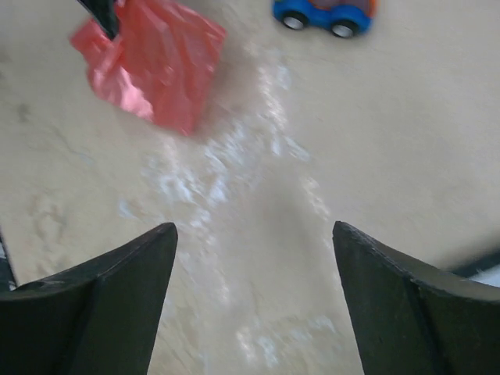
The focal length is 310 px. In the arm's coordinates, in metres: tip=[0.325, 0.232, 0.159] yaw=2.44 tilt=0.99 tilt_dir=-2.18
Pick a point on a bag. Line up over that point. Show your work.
Bag: pixel (153, 69)
Spot straight below the gripper: (275, 226)
Offset right in the image ≈ -0.096 m
Offset up in the image ≈ 0.129 m
Image right, in the arm's axes = (cos(yaw), sin(yaw)) = (cos(2.44), sin(2.44)) = (-0.764, 0.645)
Image up, in the arm's axes = (-sin(yaw), cos(yaw)) = (-0.645, -0.764)
Move = offset right × image right + offset up × image up = -0.096 × (-0.764, 0.645) + 0.129 × (-0.645, -0.764) = (-0.010, -0.160) m
New position = tip + move = (0.325, 0.232) + (-0.010, -0.160) = (0.315, 0.072) m
Length of the move = √((-0.010)² + (-0.160)²) = 0.160 m
Lined up already (within 0.02 m)? 0.160 ≥ 0.02, so no
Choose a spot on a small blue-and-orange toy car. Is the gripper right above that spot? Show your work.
Small blue-and-orange toy car: pixel (348, 19)
Spot straight below the gripper: (275, 226)
Offset right in the image ≈ 0.068 m
Offset up in the image ≈ 0.186 m
Image right, in the arm's axes = (cos(yaw), sin(yaw)) = (cos(2.44), sin(2.44)) = (-0.764, 0.645)
Image up, in the arm's axes = (-sin(yaw), cos(yaw)) = (-0.645, -0.764)
Move = offset right × image right + offset up × image up = 0.068 × (-0.764, 0.645) + 0.186 × (-0.645, -0.764) = (-0.172, -0.098) m
New position = tip + move = (0.325, 0.232) + (-0.172, -0.098) = (0.153, 0.134) m
Length of the move = √((-0.172)² + (-0.098)²) = 0.198 m
Lined up (within 0.02 m)? 0.198 ≥ 0.02, so no
